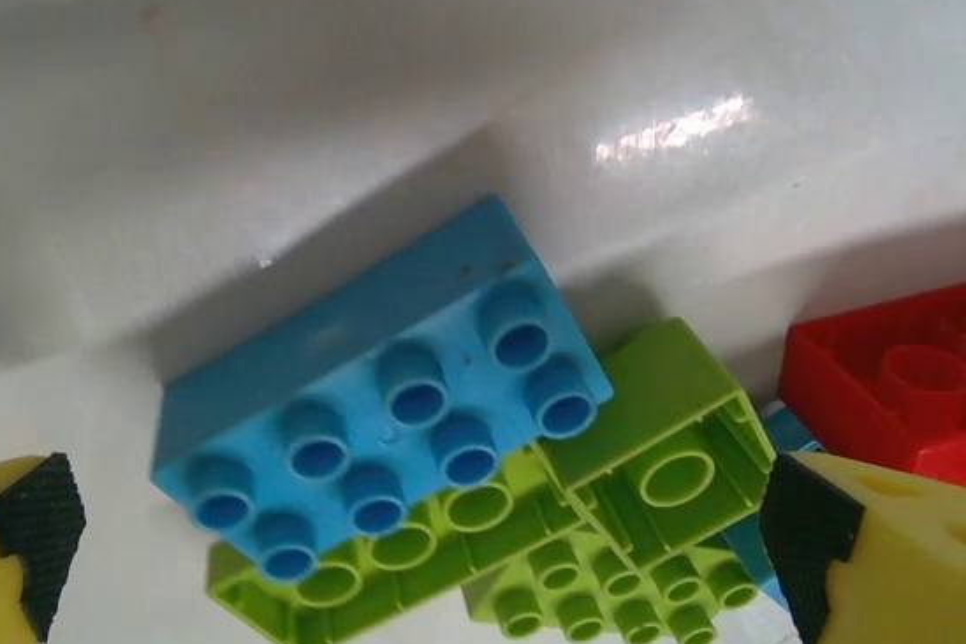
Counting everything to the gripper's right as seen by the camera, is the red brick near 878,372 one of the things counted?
Yes.
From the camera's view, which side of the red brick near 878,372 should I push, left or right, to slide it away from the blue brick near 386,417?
Left.
